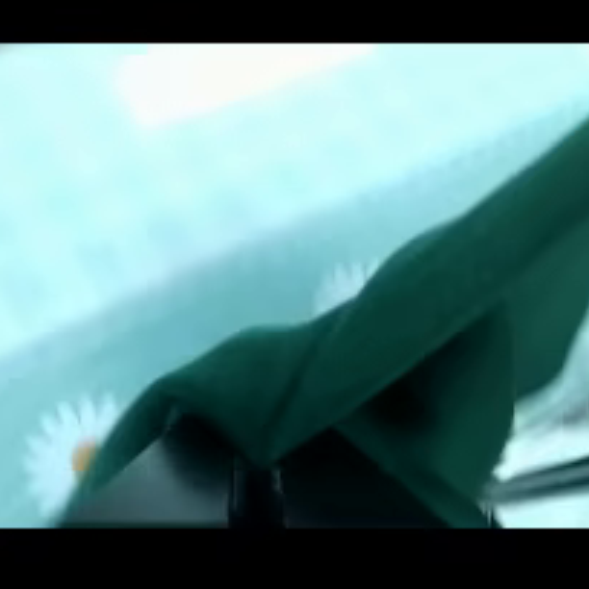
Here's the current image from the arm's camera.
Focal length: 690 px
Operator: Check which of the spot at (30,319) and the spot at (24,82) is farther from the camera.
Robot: The spot at (24,82).
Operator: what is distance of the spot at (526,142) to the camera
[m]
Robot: 0.837 m.
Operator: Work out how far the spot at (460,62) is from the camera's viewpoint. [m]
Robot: 0.874 m.
